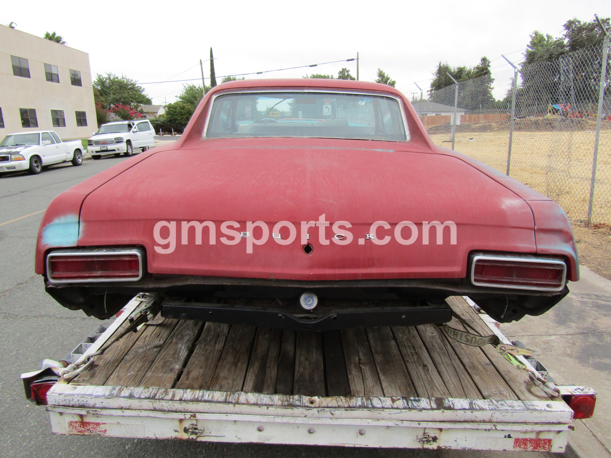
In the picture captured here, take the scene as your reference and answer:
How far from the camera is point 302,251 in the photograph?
162 centimetres

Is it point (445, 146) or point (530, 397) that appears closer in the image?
point (530, 397)

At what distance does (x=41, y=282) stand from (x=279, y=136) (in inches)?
132

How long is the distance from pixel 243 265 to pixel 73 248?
2.34 feet

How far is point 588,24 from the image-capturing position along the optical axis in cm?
4378

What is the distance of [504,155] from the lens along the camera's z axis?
15750mm

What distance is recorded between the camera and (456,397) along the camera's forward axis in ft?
5.93

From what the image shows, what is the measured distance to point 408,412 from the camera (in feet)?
5.22

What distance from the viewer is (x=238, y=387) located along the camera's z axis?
1910 mm

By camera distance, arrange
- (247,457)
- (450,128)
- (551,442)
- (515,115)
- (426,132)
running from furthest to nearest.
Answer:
(450,128)
(515,115)
(426,132)
(247,457)
(551,442)

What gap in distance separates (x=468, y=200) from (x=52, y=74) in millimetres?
33355

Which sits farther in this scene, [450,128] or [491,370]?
[450,128]

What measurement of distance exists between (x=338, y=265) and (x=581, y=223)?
20.9 feet

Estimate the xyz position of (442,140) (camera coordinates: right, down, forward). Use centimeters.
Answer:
(786, -509, 2367)

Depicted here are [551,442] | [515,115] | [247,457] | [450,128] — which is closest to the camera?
[551,442]

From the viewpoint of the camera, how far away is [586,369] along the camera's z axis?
2797 millimetres

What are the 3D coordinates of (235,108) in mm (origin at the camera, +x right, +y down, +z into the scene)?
(-521, -901, 3080)

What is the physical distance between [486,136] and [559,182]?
3.13 m

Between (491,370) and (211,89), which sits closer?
(491,370)

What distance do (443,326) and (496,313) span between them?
26cm

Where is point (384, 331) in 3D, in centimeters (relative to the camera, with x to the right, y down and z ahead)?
(49, 63, 254)

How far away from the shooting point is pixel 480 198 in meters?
1.75

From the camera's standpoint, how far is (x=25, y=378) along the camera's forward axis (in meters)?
1.84
